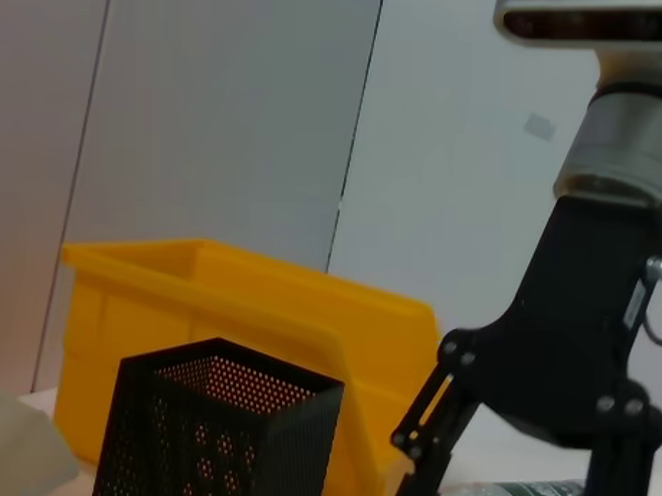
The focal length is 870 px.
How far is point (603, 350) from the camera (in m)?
0.331
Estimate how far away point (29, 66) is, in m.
0.542
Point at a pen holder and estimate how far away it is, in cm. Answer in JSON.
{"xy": [215, 432], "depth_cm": 33.0}
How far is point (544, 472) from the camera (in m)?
0.642
